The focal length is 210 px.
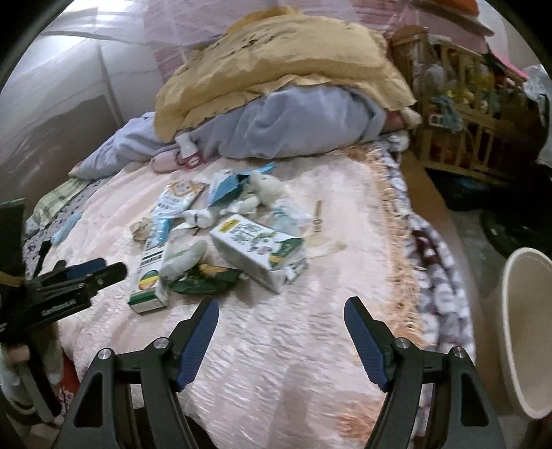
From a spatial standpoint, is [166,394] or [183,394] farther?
[183,394]

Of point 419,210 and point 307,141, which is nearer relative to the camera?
point 419,210

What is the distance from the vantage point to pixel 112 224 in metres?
0.390

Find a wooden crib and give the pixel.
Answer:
(473, 79)

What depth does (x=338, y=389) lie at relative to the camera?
0.127m

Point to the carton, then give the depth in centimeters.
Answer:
(255, 245), 21.1 centimeters

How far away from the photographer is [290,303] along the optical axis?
192 millimetres

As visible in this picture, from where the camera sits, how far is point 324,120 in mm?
312

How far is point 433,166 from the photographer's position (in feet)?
2.442

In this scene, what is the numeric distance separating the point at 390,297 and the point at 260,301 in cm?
12.4

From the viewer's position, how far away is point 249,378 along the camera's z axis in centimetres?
14.8

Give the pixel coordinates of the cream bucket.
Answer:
(524, 332)

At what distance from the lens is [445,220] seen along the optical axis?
0.759 feet

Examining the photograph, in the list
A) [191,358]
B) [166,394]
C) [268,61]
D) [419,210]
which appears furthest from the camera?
[268,61]

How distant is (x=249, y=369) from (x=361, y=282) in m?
0.127

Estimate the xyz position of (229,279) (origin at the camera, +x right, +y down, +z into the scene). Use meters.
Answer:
(-0.049, 0.035, 0.210)

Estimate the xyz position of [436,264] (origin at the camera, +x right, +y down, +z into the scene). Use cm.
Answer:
(16.3, 2.0, 17.3)

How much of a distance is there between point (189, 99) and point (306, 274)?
0.516 metres

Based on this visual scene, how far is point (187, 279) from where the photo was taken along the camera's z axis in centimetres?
22.6

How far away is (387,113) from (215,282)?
15.46 inches
